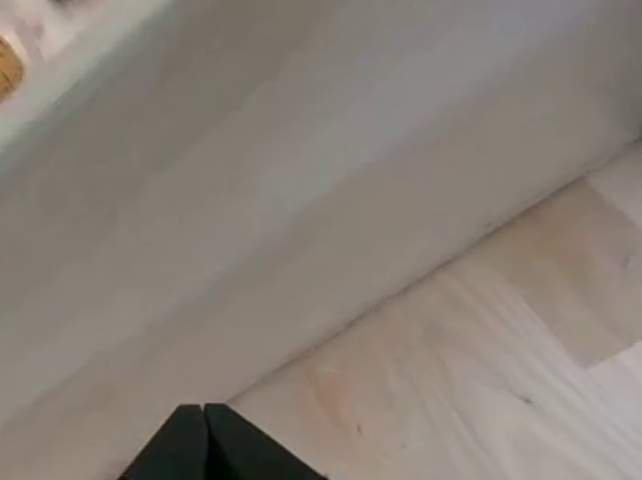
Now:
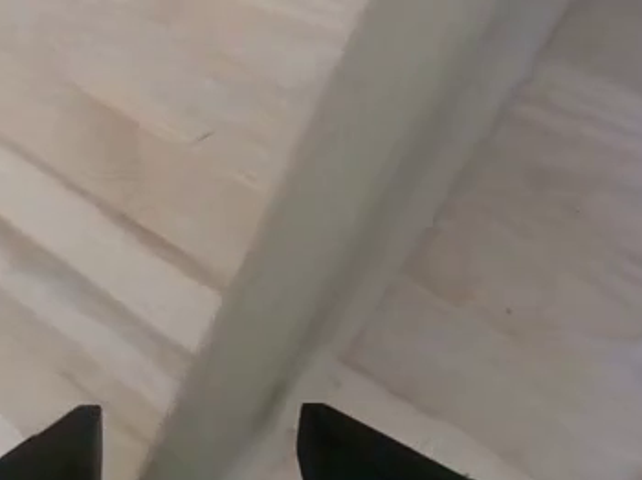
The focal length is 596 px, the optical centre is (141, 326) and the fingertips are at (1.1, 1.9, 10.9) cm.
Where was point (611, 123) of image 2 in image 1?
[500, 314]
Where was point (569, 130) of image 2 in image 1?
[471, 306]
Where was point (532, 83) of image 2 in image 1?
[459, 261]
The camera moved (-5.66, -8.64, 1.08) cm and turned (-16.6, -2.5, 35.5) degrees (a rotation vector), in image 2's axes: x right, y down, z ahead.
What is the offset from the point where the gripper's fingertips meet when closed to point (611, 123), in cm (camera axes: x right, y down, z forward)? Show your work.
Match in image 1: (500, 314)
Lens distortion: small
Corrected for the turn = (500, 314) rotated by (16.6, 2.5, -35.5) degrees = (435, -107)
Disparity in y = -107 − 123 = -230 px
Pixels from centre = -107 − 326 = -433 px
Depth = (focal length × move down − pixels from centre × move ahead) ÷ disparity = (596 × (-8.64) − (-433) × 1.08) ÷ (-230) = (-5149.44 − (-467.64)) ÷ (-230) = -4681.8 ÷ (-230) = 20.4 cm
Right of the camera ≈ 16.3 cm
Down from the camera ≈ -7.0 cm
Offset = (right, down, depth) − fingertips = (16.3, -7.0, 20.4) − (1.1, 1.9, 10.9) = (15.2, -8.9, 9.5) cm
Between the fingers? no
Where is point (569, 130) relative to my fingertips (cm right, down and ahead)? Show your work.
Match in image 1: (471, 306)
Lens distortion: small
Corrected for the turn = (471, 306) rotated by (16.6, 2.5, -35.5) degrees = (402, -94)
Disparity in y = -94 − 130 = -224 px
Pixels from centre = -94 − 326 = -420 px
Depth = (focal length × move down − pixels from centre × move ahead) ÷ disparity = (596 × (-8.64) − (-420) × 1.08) ÷ (-224) = (-5149.44 − (-453.6)) ÷ (-224) = -4695.84 ÷ (-224) = 21.0 cm
Right of the camera ≈ 15.3 cm
Down from the camera ≈ -7.0 cm
Offset = (right, down, depth) − fingertips = (15.3, -7.0, 21.0) − (1.1, 1.9, 10.9) = (14.2, -8.9, 10.1) cm
Between the fingers? no
